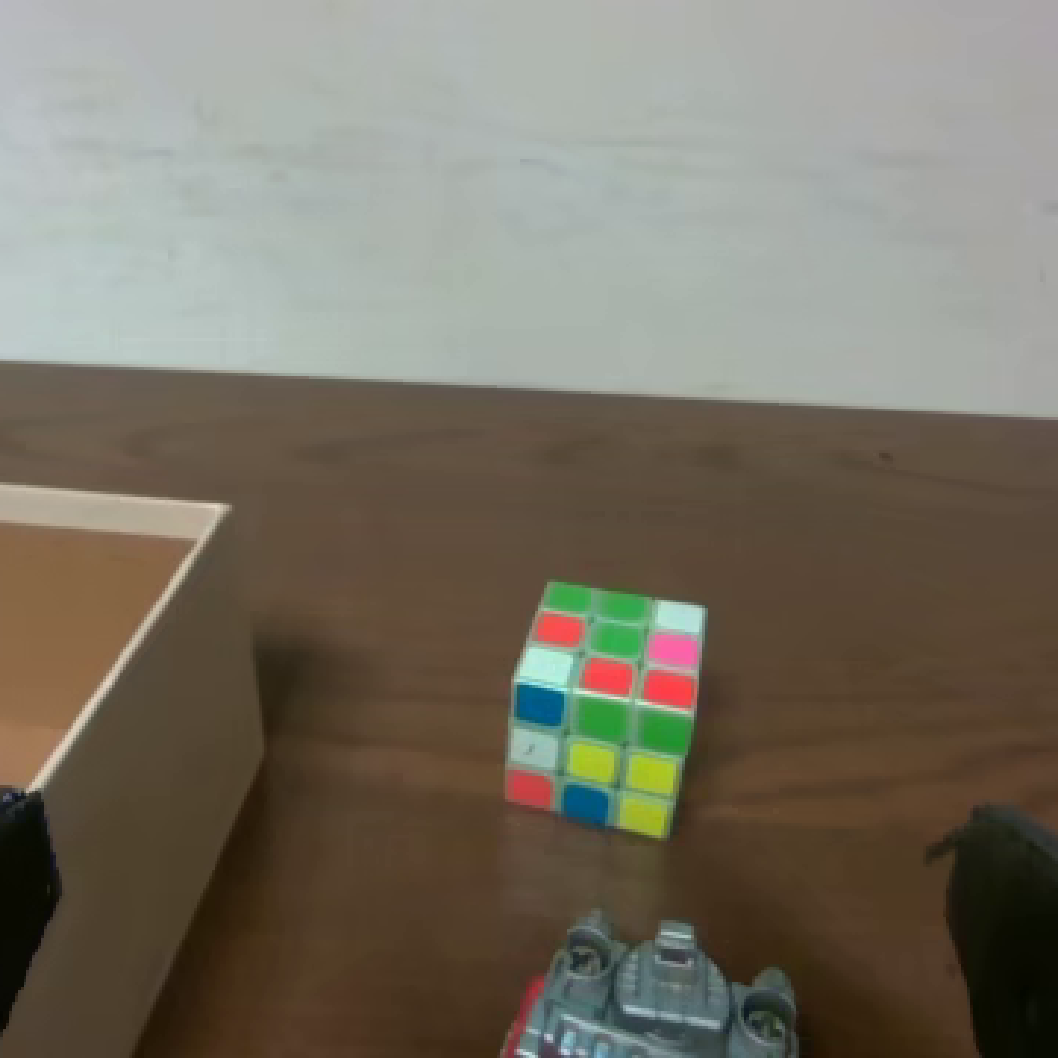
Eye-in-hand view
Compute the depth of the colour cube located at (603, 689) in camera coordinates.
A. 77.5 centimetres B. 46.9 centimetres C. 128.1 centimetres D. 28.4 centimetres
D. 28.4 centimetres
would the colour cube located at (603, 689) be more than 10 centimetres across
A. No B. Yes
A. No
